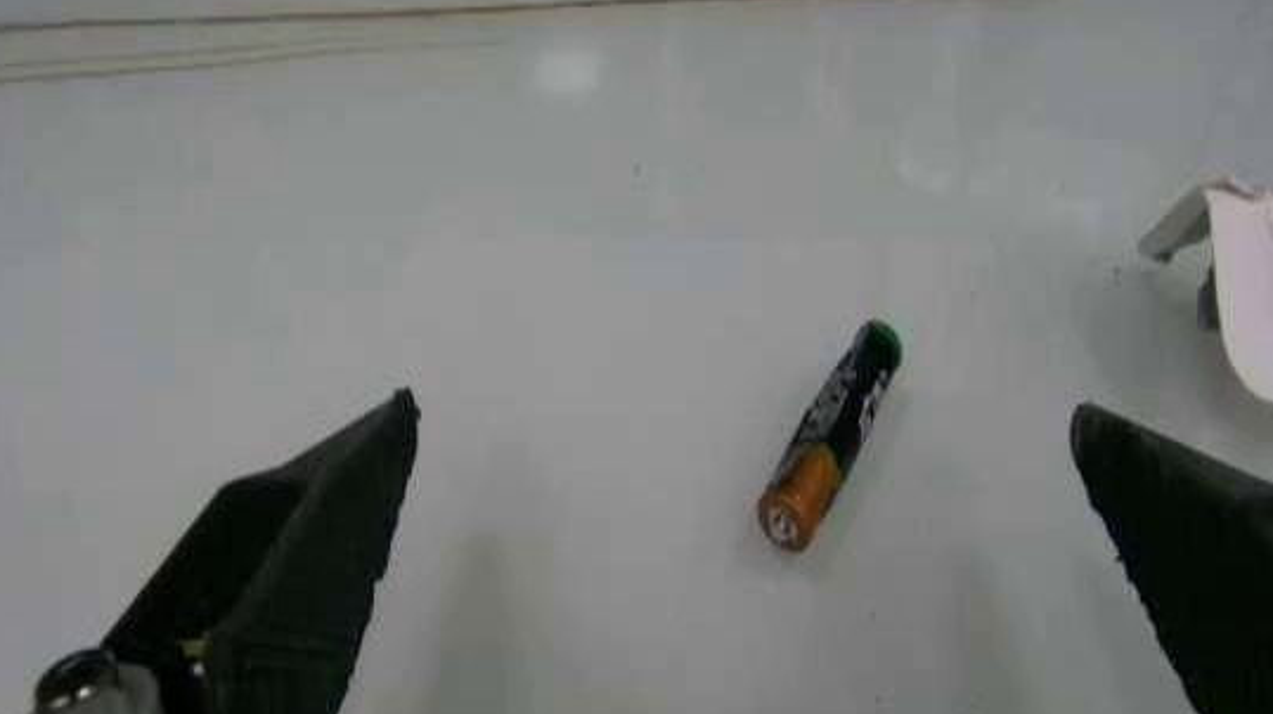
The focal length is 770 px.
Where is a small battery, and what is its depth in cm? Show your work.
Position in the image: (826, 440)
Opposite edges: (774, 541), (889, 326)
Apparent span = √((889 - 774)² + (541 - 326)²) = 244 px
Actual span ≈ 4.2 cm
Distance from the camera = focal length · actual span / apparent span = 770 · 4.2 / 244 = 13.3 cm
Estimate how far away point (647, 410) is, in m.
0.134
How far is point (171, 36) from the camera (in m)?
0.221
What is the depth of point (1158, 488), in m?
0.096
